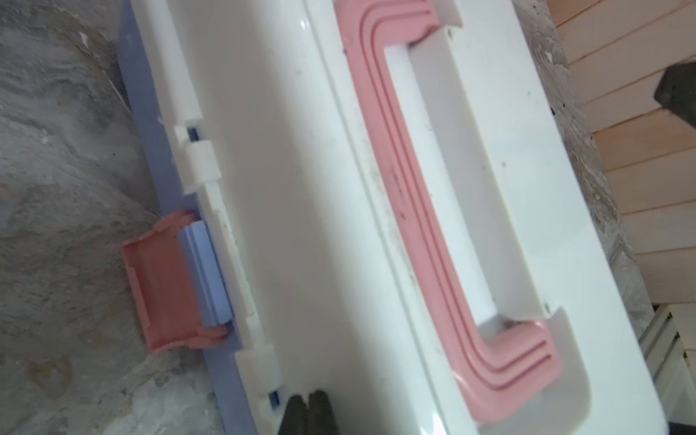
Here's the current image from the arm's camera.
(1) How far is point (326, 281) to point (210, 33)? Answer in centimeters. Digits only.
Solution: 7.1
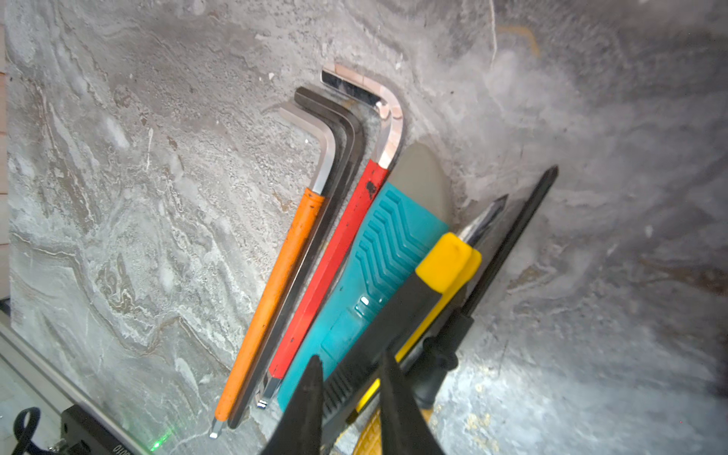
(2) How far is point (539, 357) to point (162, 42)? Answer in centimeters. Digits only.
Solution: 27.5
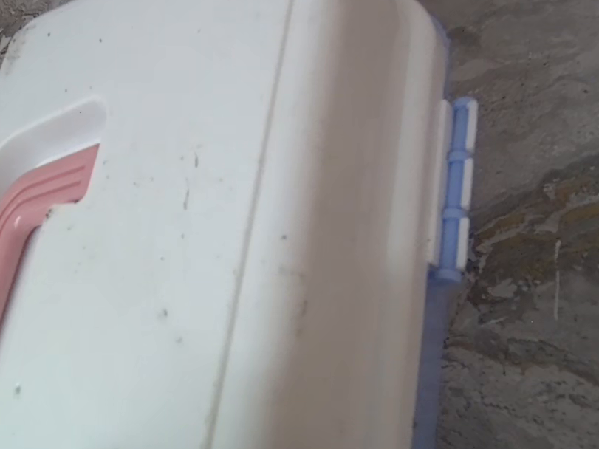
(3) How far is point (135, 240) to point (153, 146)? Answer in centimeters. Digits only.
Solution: 2.2
